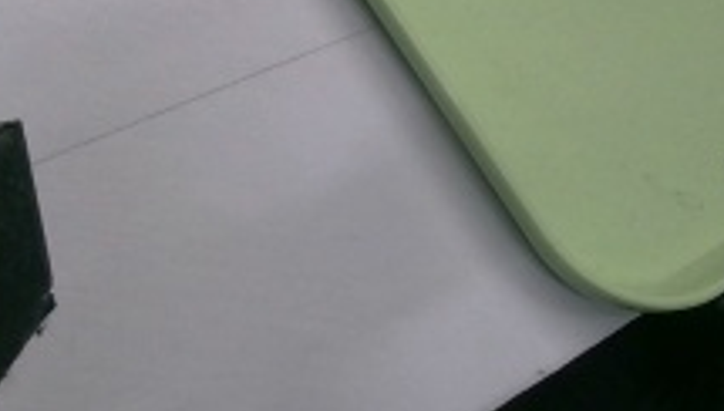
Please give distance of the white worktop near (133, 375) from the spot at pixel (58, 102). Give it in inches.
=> 2.9 in
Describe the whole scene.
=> A light green, flat object with a rounded corner and a raised rim lies on a pale surface. A thin line crosses the surface, and a dark shape juts in from the left edge. The area beyond the surface at the lower right is black.
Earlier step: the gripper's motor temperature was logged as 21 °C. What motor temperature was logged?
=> The logged motor temperature was 21 °C.
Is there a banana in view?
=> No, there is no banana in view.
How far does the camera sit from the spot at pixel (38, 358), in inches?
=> 6.2 in
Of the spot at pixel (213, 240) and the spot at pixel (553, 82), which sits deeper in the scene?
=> the spot at pixel (553, 82)
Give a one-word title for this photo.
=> Corner
